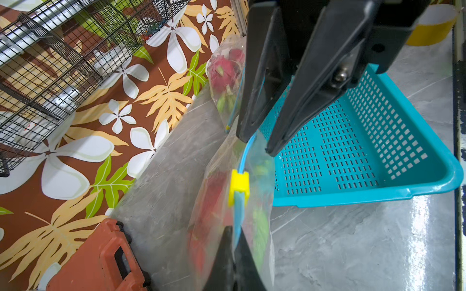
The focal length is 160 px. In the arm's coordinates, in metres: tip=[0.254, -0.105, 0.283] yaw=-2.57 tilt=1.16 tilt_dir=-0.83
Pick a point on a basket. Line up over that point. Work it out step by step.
Basket: at (353, 156)
Going straight down, the gripper lands at: (287, 264)
Gap right in the image ≈ 0.175 m
Gap up in the image ≈ 0.178 m
Image right, in the arm's axes = (cos(yaw), sin(yaw)) = (cos(-2.57), sin(-2.57)) = (-0.841, -0.541)
Image up, in the arm's axes = (-sin(yaw), cos(yaw)) = (0.541, -0.841)
Move = gap right × image right + gap up × image up = 0.175 × (-0.841, -0.541) + 0.178 × (0.541, -0.841) = (-0.051, -0.244) m
New position = tip + move = (0.254, -0.105) + (-0.051, -0.244) = (0.203, -0.349) m
Length of the move = √((-0.051)² + (-0.244)²) = 0.249 m
Lined up before moving (within 0.02 m)? 0.249 ≥ 0.02, so no
